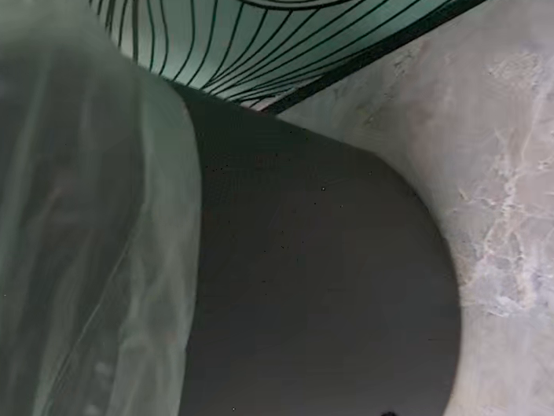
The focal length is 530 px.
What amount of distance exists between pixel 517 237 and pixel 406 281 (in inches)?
2.10

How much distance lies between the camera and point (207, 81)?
15.27 inches

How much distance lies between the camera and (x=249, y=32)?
33.1 cm

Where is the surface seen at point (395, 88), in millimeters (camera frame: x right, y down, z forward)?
(62, -63, 306)

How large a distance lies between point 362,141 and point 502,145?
0.244ft

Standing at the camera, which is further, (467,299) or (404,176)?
(404,176)

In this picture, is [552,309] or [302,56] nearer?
[552,309]

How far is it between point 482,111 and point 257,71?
153mm

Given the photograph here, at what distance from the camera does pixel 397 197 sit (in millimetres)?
265

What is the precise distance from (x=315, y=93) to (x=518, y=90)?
5.11 inches

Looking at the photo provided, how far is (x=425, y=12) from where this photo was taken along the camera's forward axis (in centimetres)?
31.6

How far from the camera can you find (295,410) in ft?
0.654

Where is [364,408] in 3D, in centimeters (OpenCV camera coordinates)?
(3.1, 7.1, 22.6)

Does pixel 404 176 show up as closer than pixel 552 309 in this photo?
No

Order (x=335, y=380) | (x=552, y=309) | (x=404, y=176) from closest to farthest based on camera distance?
(x=335, y=380)
(x=552, y=309)
(x=404, y=176)

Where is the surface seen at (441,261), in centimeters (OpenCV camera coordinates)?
(7.1, 2.1, 26.5)

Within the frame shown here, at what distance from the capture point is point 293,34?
0.334 metres

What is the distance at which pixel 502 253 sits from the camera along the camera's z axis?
260mm

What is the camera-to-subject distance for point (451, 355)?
0.860 ft

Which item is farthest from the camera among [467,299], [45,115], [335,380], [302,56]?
[302,56]

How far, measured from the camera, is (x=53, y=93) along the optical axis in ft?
0.409

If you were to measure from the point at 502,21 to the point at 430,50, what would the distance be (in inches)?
1.39

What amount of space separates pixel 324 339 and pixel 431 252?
82 millimetres
